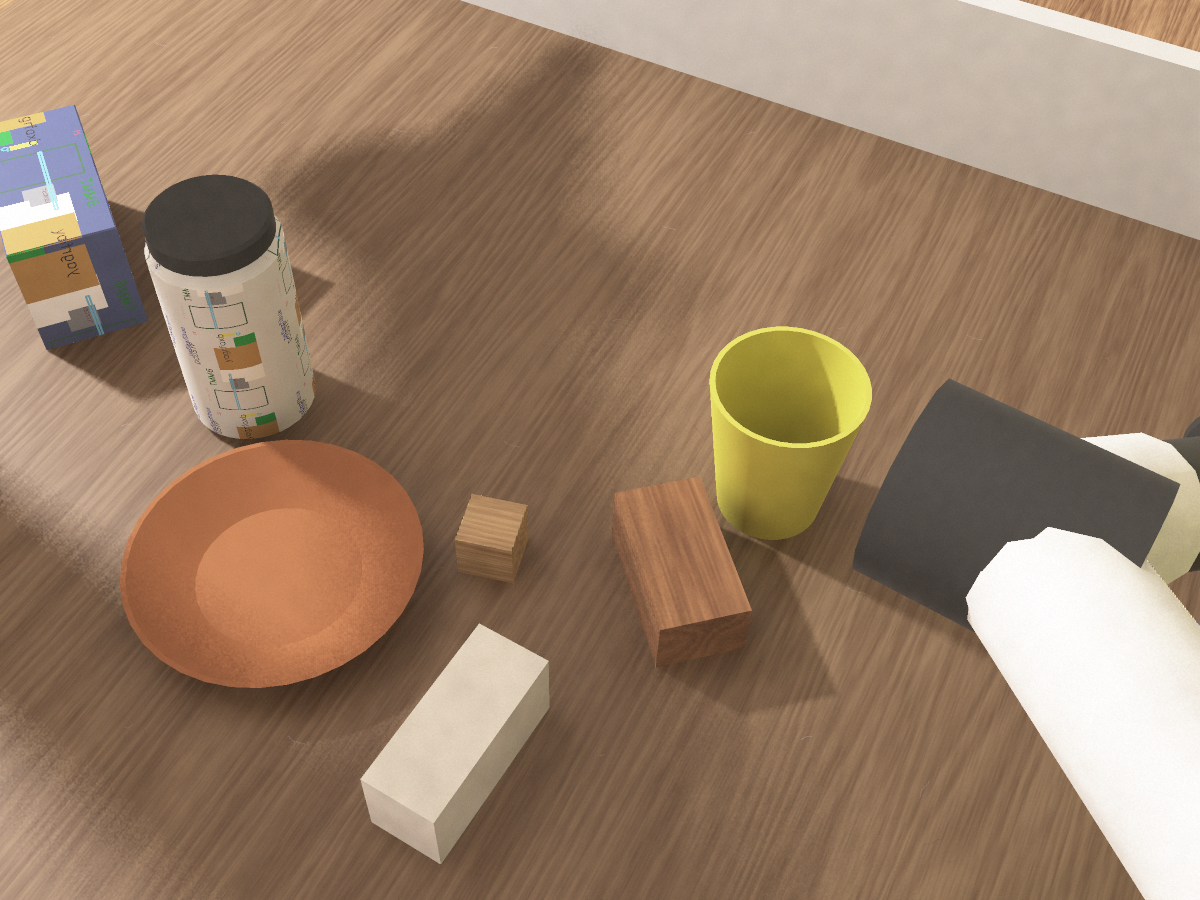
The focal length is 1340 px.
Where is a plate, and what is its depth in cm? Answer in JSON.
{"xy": [271, 563], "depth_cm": 74.1}
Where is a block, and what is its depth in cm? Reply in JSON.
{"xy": [492, 538], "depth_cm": 72.1}
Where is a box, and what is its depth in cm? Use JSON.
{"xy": [62, 231], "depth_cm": 79.3}
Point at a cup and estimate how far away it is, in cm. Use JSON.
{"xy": [787, 407], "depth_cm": 76.8}
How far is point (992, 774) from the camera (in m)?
0.68
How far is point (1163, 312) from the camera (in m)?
0.89
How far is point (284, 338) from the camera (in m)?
0.75
